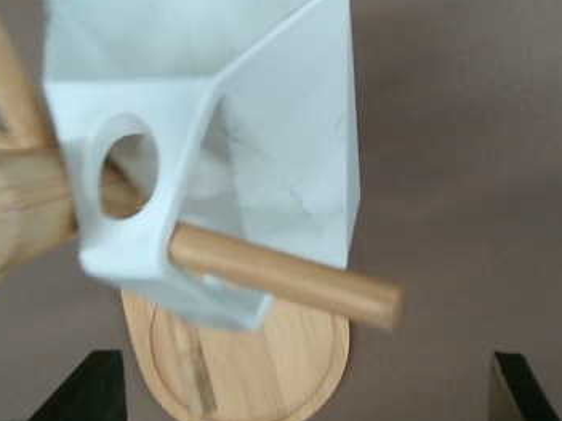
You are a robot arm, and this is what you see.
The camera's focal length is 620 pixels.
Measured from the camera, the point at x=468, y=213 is 16.0 in away.
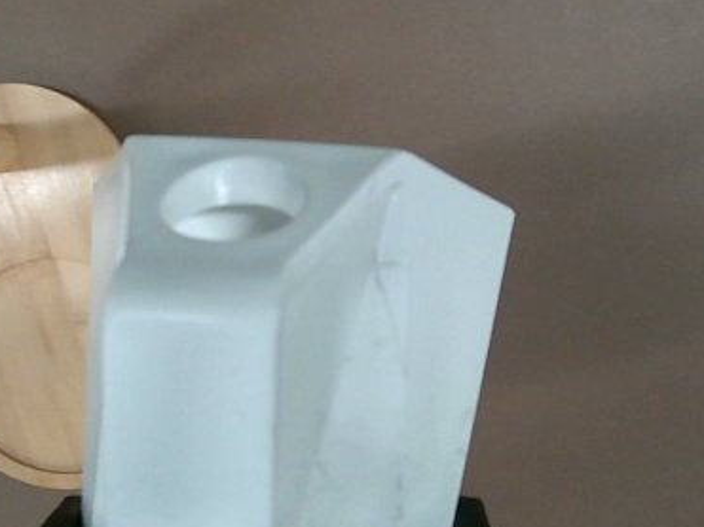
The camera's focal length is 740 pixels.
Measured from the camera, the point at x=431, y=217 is 4.8 in away.
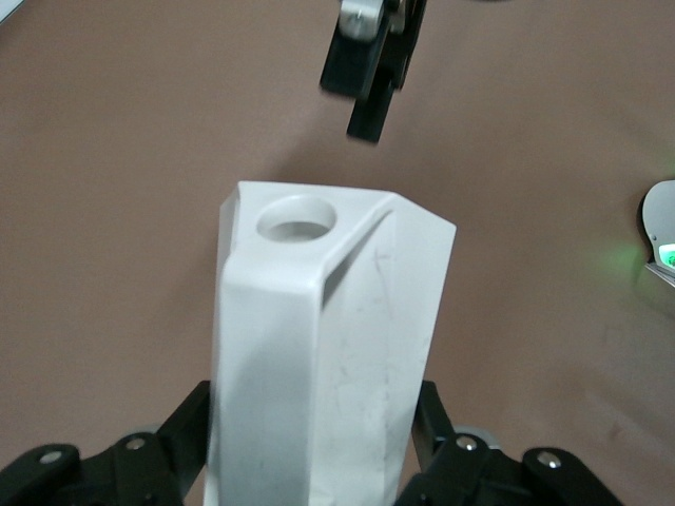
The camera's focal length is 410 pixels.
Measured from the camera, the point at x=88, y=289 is 19.4 in away.
